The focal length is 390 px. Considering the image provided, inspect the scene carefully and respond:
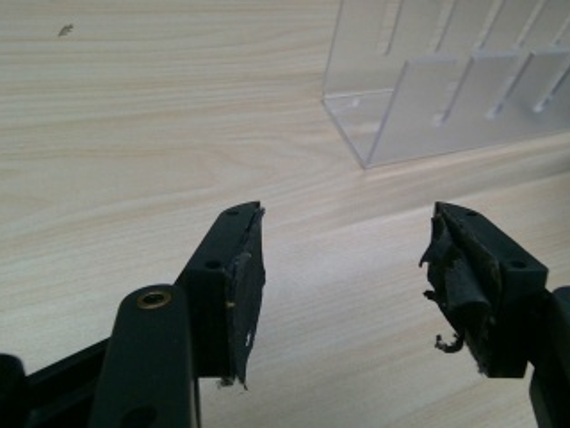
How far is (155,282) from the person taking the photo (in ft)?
0.54

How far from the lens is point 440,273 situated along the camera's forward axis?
0.09 m

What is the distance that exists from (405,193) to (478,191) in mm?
47

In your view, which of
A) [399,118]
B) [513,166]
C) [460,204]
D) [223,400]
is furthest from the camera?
[513,166]

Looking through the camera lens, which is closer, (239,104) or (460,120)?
(460,120)

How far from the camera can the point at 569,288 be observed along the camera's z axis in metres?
0.07

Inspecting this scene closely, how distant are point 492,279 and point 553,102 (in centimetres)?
20.9

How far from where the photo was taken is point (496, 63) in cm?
17.8

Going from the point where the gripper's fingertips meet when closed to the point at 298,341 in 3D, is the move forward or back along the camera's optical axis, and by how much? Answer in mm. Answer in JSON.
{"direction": "forward", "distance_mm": 42}

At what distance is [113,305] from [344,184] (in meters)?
0.12

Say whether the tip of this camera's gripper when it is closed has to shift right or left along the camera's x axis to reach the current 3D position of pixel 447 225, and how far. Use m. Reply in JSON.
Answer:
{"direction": "right", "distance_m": 0.023}

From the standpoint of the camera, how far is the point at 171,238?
0.18 m

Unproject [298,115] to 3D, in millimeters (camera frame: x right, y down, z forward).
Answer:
(9, -61, 240)

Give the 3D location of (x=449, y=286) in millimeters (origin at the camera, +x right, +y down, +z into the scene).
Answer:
(38, 17, 86)

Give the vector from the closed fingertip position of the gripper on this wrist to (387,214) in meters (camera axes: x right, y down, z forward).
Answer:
(0.035, -0.007, 0.087)

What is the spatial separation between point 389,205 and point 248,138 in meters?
0.09

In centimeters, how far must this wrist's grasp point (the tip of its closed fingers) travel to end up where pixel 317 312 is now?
6.1

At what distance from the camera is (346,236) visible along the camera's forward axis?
0.19 m

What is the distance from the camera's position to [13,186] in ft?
0.61

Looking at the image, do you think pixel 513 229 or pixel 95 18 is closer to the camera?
pixel 513 229

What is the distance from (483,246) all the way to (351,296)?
0.315 feet

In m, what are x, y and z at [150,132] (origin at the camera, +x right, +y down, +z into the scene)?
(-0.073, -0.044, 0.216)

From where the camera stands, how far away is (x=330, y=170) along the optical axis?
0.21 meters

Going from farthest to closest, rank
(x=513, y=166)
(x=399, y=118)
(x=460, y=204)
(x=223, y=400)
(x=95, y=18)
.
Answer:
1. (x=95, y=18)
2. (x=513, y=166)
3. (x=460, y=204)
4. (x=399, y=118)
5. (x=223, y=400)

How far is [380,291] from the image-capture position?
172mm

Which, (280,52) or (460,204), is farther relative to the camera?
(280,52)

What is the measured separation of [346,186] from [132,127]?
12.1 cm
